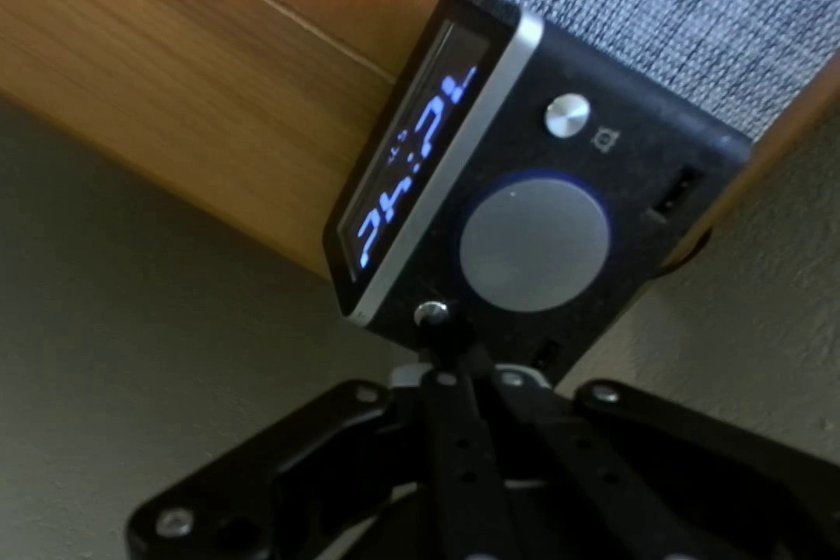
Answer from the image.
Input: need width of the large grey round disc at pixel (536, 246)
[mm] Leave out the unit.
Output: 39
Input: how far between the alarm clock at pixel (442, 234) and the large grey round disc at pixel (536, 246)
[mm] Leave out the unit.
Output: 25
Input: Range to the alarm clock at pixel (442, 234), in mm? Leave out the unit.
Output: 158
